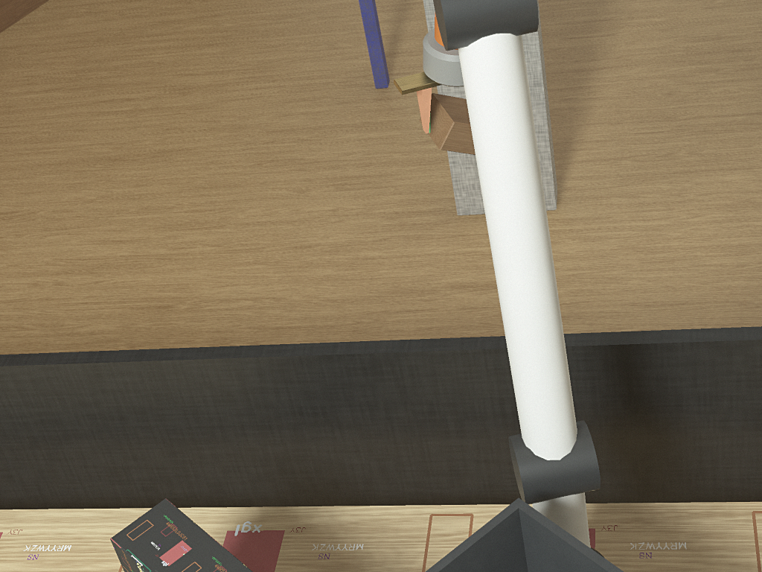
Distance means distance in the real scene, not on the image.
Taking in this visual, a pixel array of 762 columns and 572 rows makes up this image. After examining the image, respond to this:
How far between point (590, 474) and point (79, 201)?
227.3 centimetres

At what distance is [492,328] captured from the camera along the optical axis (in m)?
2.561

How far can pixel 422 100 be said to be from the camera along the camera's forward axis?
1373 mm

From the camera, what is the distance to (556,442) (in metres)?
1.123

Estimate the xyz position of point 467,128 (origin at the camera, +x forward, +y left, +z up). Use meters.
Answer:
(1.391, -0.091, 0.166)

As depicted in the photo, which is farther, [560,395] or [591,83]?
[591,83]

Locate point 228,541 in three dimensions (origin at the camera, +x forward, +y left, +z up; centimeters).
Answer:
(140.4, 16.2, -27.1)

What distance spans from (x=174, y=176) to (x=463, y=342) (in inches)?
76.76

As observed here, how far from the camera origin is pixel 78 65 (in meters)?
3.770

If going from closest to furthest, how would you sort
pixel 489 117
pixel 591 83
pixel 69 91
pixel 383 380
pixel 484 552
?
pixel 489 117 < pixel 484 552 < pixel 383 380 < pixel 591 83 < pixel 69 91

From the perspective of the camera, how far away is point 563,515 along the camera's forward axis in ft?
3.836

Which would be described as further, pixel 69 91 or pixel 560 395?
pixel 69 91

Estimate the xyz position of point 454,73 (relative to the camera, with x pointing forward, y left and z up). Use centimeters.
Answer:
(133.3, -7.4, 21.4)

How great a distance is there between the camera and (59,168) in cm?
332.5

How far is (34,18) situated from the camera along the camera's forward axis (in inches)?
160.41

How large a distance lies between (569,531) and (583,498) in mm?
32

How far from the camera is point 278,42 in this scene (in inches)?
144.53

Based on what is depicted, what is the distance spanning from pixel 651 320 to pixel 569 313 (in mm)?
158

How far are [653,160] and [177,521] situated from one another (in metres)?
1.979

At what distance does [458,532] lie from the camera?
136.0 centimetres

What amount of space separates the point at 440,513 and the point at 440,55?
0.473 m

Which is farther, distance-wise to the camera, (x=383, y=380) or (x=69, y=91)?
(x=69, y=91)

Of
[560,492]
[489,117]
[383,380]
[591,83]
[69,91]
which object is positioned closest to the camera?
[489,117]
